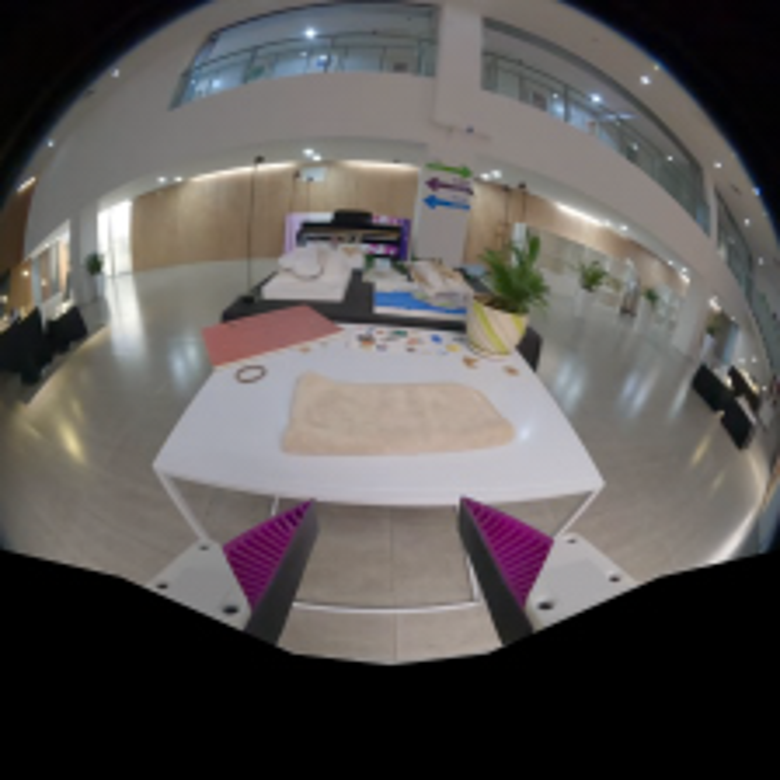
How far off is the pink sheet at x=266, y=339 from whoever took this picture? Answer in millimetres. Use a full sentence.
In this image, the depth of the pink sheet at x=266, y=339 is roughly 757 mm.

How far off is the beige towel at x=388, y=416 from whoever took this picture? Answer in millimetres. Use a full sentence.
In this image, the depth of the beige towel at x=388, y=416 is roughly 539 mm.

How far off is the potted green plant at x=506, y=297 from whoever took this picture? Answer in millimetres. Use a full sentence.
In this image, the depth of the potted green plant at x=506, y=297 is roughly 728 mm.

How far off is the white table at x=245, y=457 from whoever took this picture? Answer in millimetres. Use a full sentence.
In this image, the depth of the white table at x=245, y=457 is roughly 436 mm.

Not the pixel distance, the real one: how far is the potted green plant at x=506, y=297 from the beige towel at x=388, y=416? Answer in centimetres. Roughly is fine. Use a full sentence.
The Euclidean distance from the potted green plant at x=506, y=297 to the beige towel at x=388, y=416 measures 46 cm.

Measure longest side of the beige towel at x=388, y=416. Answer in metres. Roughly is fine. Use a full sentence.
Measured along its longest side, the beige towel at x=388, y=416 is about 0.39 m.

